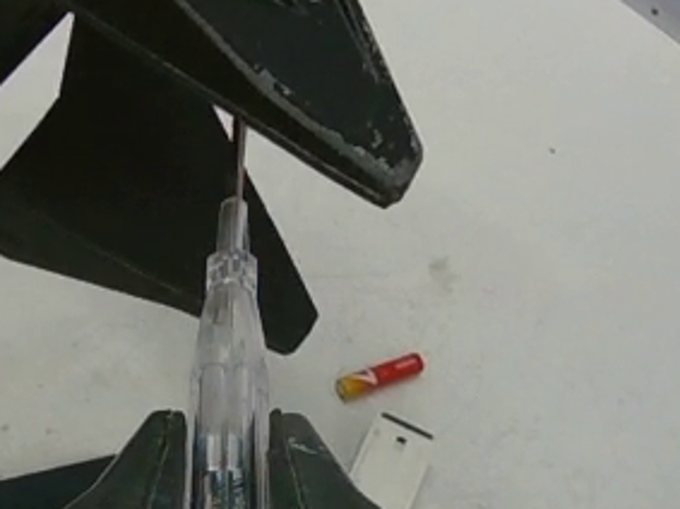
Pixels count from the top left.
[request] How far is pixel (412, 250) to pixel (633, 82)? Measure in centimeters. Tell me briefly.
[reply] Roughly 20.9 centimeters in a straight line.
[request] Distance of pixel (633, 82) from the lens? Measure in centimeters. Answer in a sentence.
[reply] It's roughly 61.4 centimeters from the lens.
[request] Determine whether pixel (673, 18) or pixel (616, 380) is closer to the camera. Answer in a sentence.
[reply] The closer one is pixel (616, 380).
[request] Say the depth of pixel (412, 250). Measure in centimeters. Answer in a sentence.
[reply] That's 50.3 centimeters.
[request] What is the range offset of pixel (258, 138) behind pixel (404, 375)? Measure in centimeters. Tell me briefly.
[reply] Just about 7.2 centimeters.
